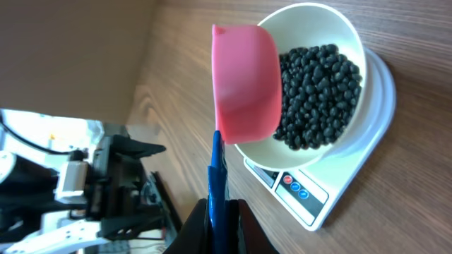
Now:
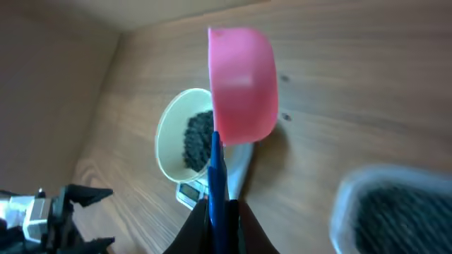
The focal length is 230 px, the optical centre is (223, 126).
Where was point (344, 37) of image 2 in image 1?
out of view
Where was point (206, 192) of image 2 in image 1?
[290, 170]
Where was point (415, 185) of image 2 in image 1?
out of view
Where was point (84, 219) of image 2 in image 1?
hidden
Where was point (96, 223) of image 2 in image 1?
[153, 155]
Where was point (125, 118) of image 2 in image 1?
[182, 41]
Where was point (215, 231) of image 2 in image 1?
on the gripper
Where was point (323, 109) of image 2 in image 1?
out of view
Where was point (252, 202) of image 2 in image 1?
[368, 207]
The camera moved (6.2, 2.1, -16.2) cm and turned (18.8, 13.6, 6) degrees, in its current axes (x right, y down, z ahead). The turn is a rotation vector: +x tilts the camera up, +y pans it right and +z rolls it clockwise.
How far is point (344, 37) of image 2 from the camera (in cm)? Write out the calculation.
In image 1: out of view, so can't triangulate
Depth by eye: about 36.6 cm
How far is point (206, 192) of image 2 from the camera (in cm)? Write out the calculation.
In image 1: (290, 170)
Lens distortion: small
With the camera's turn undone = (290, 170) rotated by (-18.8, -13.6, -6) degrees = (246, 247)
Shift in y = 247 - 192 = 55 px
Pixels from centre = 247 - 126 = 121 px
Depth = (focal length * move down - pixels from centre * move ahead) / shift = (230 * 2.1 - 121 * (-16.2)) / 55 = (483 - (-1960.2)) / 55 = 2443.2 / 55 = 44.4 cm
